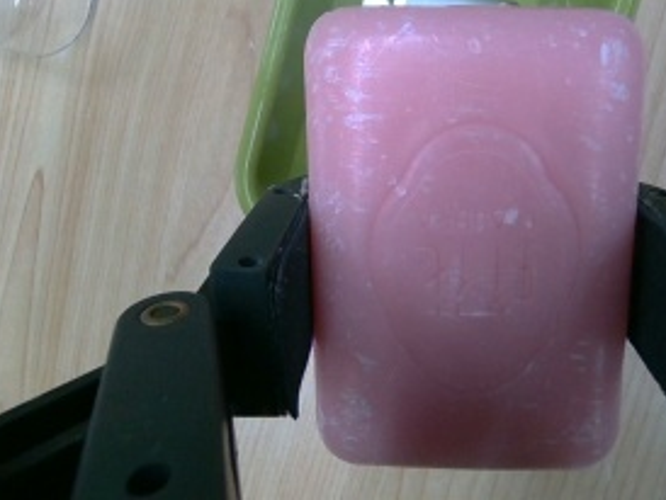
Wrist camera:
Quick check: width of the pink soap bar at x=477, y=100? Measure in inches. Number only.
1.9

